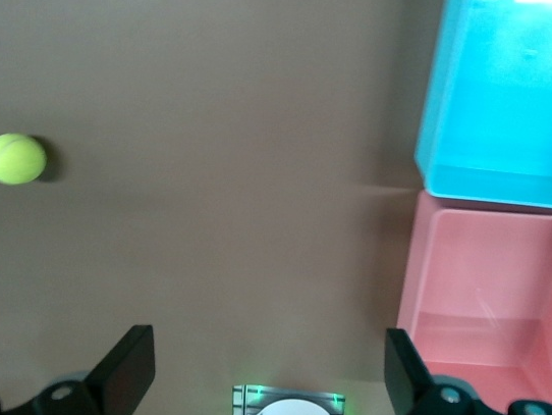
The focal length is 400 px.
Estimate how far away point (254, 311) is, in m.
0.616
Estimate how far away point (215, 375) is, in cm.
66.1
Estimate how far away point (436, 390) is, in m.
0.108
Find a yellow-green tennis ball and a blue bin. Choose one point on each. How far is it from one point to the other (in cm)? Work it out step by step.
Yellow-green tennis ball: pixel (13, 158), depth: about 47.5 cm
Blue bin: pixel (520, 81), depth: about 49.1 cm
Difference across the image: about 63.4 cm
Depth difference = 49.1 - 47.5 = 1.6 cm
Straight-line distance = sqrt(difference across the image^2 + depth difference^2) = sqrt(63.4^2 + 1.6^2) = 63.4 cm
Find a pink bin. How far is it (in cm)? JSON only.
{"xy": [500, 295], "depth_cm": 58.8}
